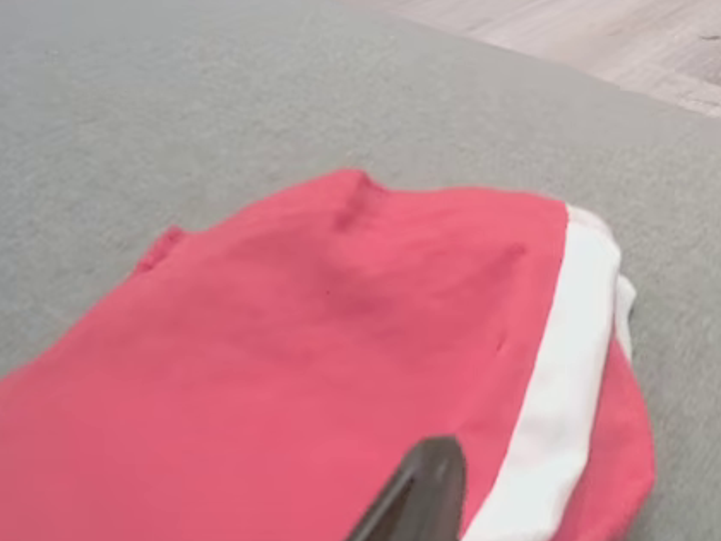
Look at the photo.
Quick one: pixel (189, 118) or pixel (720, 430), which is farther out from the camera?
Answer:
Pixel (189, 118).
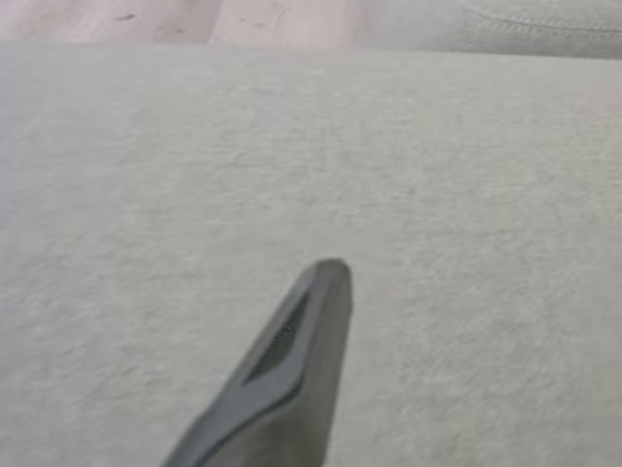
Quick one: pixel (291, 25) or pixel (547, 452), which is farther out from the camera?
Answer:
Pixel (291, 25).
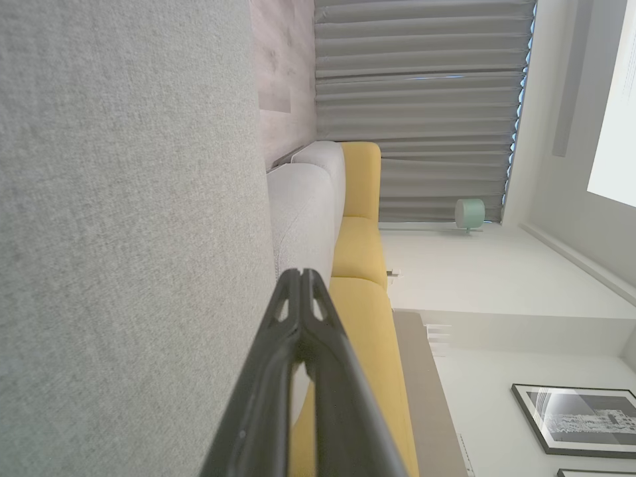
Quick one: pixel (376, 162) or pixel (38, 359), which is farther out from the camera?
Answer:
Pixel (376, 162).
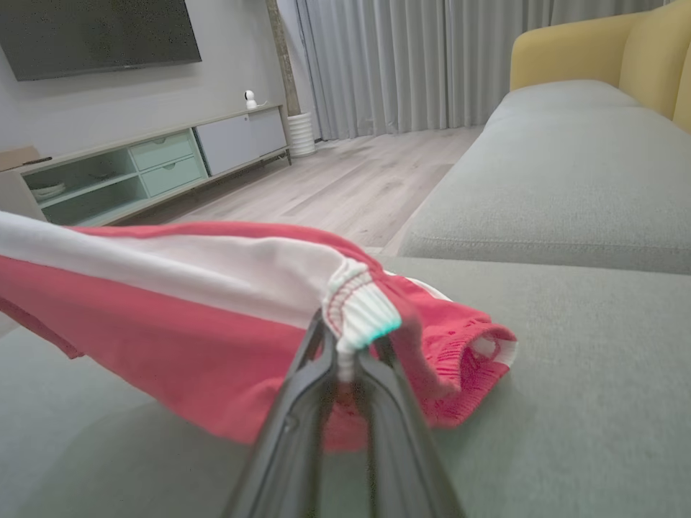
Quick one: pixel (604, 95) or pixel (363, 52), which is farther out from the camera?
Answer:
Pixel (363, 52).
